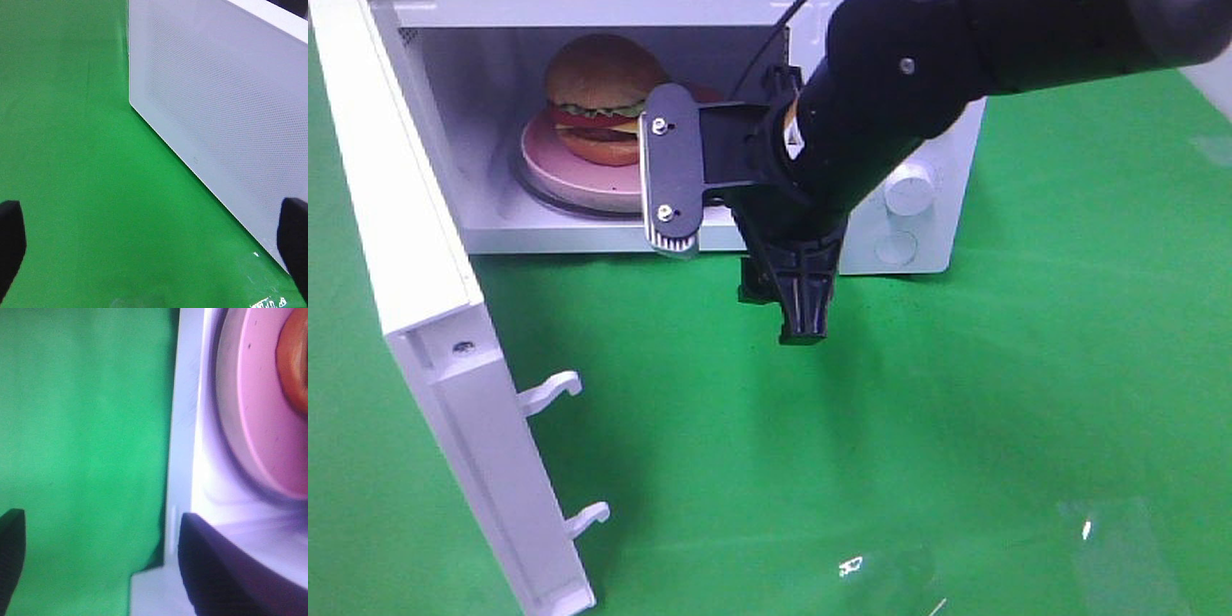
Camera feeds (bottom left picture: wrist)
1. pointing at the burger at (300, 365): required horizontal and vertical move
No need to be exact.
Right by 16 cm and up by 4 cm.
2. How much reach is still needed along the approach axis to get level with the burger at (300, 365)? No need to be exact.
16 cm.
